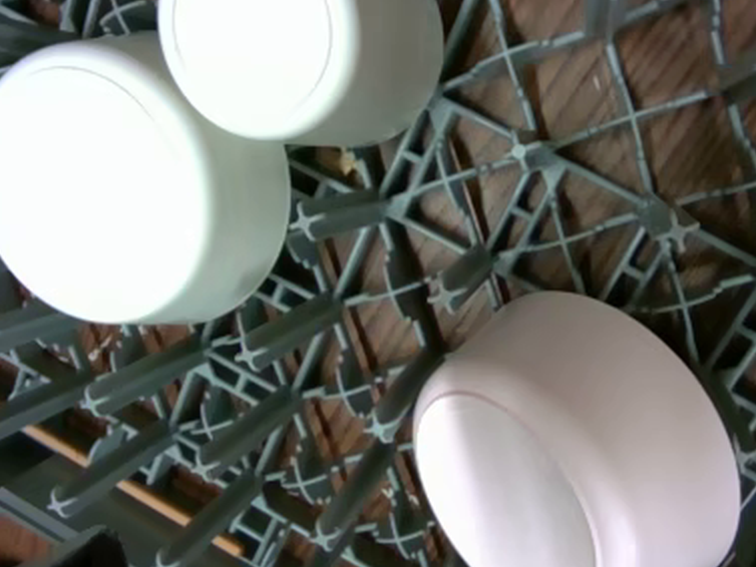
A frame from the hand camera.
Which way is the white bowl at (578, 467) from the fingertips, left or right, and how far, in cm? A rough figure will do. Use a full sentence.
The lateral offset of the white bowl at (578, 467) from the gripper fingertips is 4 cm right.

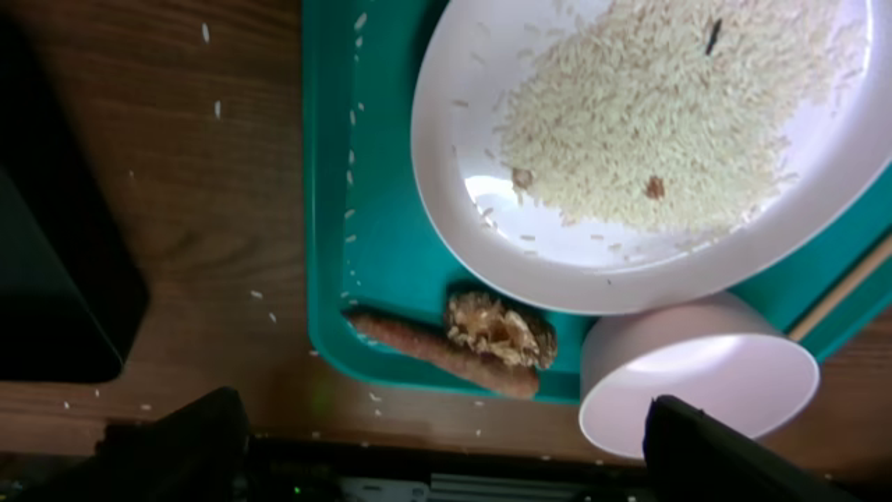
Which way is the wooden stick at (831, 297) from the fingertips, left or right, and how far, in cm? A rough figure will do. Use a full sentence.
The lateral offset of the wooden stick at (831, 297) from the gripper fingertips is 22 cm right.

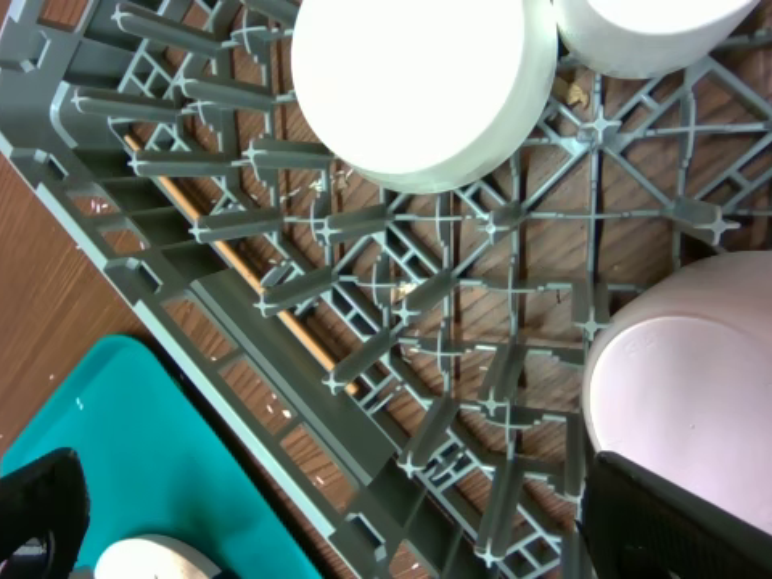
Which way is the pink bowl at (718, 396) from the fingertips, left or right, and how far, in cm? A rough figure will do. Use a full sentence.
The lateral offset of the pink bowl at (718, 396) from the gripper fingertips is 13 cm right.

